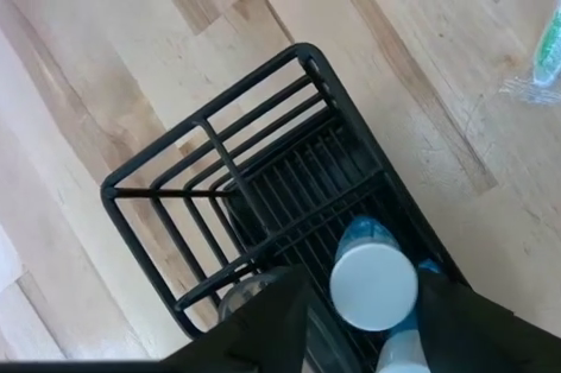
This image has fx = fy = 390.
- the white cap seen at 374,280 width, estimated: 21mm
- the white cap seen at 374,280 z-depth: 95mm
